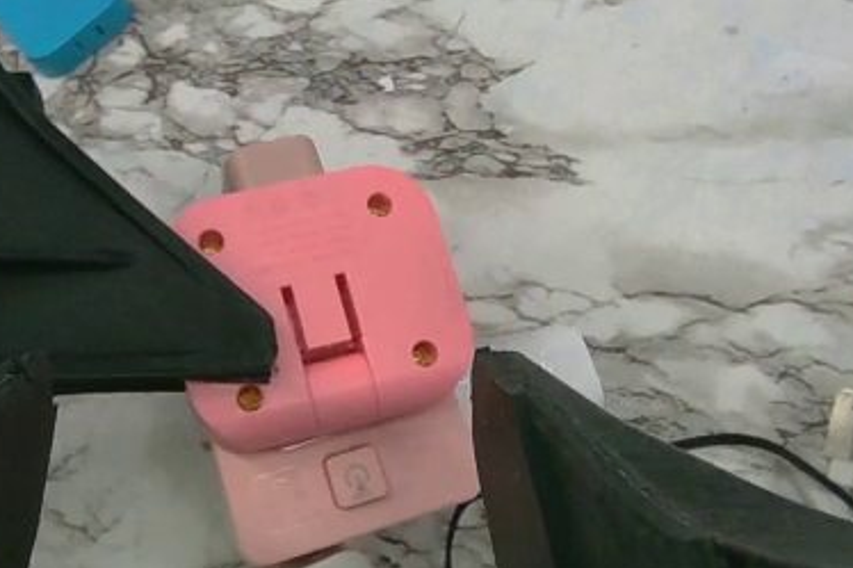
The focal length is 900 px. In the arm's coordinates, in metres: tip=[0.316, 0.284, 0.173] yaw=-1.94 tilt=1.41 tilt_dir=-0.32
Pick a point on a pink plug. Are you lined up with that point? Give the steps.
Pink plug: at (352, 445)
Where the gripper would land if lowered straight down: (360, 479)
Offset right in the picture ≈ -0.002 m
Offset up in the picture ≈ 0.007 m
Picture right, in the arm's axes = (cos(yaw), sin(yaw)) = (cos(-1.94), sin(-1.94)) = (-0.361, -0.933)
Picture up, in the arm's axes = (-sin(yaw), cos(yaw)) = (0.933, -0.361)
Move = offset right × picture right + offset up × picture up = -0.002 × (-0.361, -0.933) + 0.007 × (0.933, -0.361) = (0.007, -0.001) m
New position = tip + move = (0.316, 0.284) + (0.007, -0.001) = (0.323, 0.283) m
Length of the move = √(0.007² + (-0.001)²) = 0.007 m
Lined up (within 0.02 m)? 0.007 < 0.02, so yes
